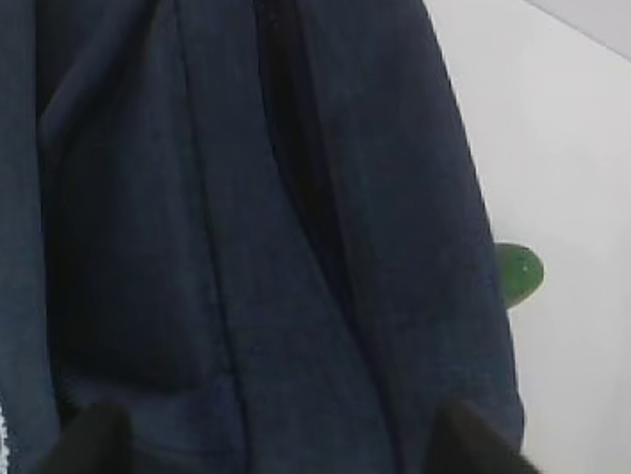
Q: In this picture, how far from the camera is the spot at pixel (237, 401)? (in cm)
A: 15.8
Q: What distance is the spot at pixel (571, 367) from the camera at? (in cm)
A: 45.8
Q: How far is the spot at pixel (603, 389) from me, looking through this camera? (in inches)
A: 18.5
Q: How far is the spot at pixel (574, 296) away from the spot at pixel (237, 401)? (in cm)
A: 35.1
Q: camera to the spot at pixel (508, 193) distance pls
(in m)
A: 0.465
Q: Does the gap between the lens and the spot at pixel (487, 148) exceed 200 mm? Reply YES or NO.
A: YES.
